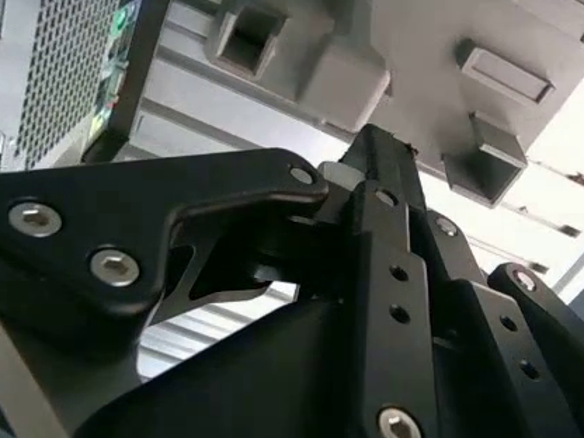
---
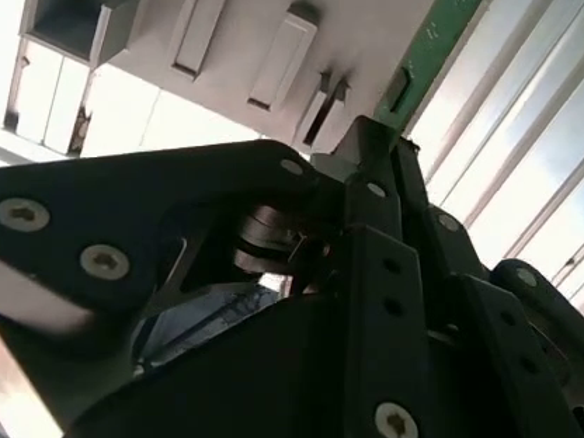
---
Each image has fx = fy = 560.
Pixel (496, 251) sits 35.7 centimetres from the camera.
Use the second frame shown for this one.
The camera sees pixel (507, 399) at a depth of 7.7 centimetres.
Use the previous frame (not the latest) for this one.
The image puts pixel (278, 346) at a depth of 8.1 centimetres.
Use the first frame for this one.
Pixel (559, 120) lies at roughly 34.6 centimetres from the camera.
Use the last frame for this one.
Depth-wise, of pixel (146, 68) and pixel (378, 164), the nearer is pixel (378, 164).
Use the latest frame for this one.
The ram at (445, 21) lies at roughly 15.5 centimetres from the camera.
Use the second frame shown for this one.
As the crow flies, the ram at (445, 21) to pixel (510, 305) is 9.2 centimetres.
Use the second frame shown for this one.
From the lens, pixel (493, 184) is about 32.9 centimetres away.
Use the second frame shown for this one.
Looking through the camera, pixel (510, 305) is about 9.9 centimetres away.
